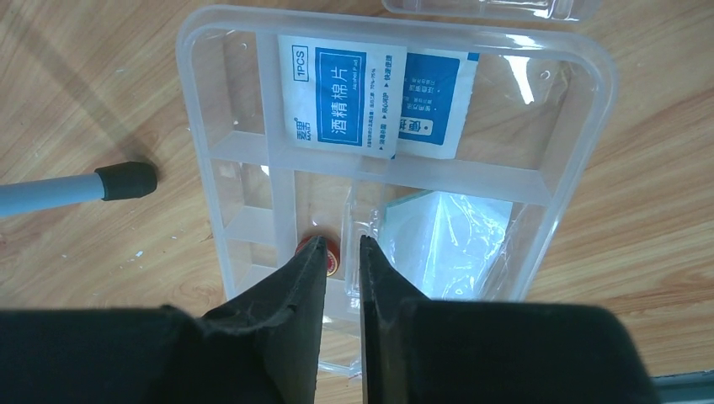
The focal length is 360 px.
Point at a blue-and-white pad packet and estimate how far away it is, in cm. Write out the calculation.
Position in the image: (343, 76)
Opposite edges: (283, 91), (401, 103)
Apparent size = sqrt((401 - 283)**2 + (103 - 91)**2) = 119 px
True size ~ 4.9 cm
Depth = focal length * true size / apparent size = 360 * 4.9 / 119 = 14.8 cm
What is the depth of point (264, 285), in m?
0.091
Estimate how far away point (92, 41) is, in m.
0.168
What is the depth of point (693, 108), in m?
0.134
